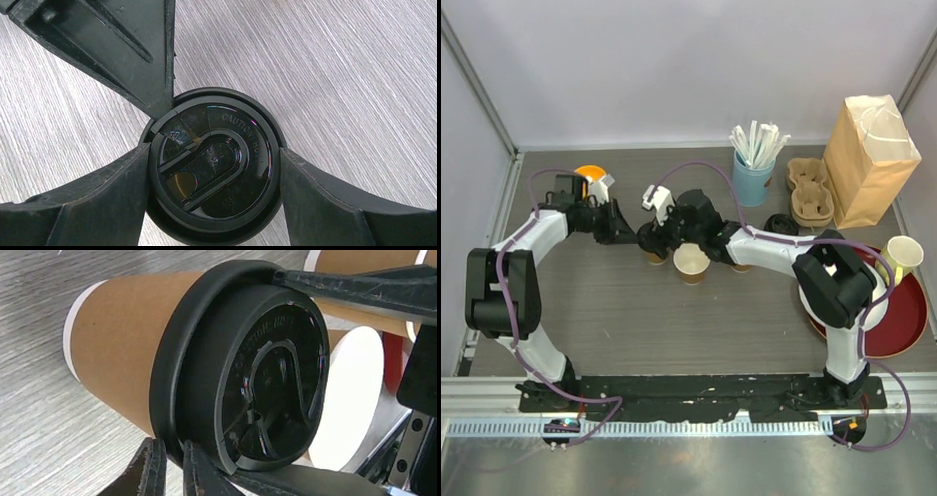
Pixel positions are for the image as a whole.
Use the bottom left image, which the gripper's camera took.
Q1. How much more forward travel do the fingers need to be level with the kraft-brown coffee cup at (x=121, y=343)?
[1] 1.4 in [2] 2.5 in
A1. 1

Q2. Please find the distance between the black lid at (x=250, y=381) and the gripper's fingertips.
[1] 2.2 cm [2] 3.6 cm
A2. 2

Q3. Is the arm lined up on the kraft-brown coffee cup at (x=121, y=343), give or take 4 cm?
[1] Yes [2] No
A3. 1

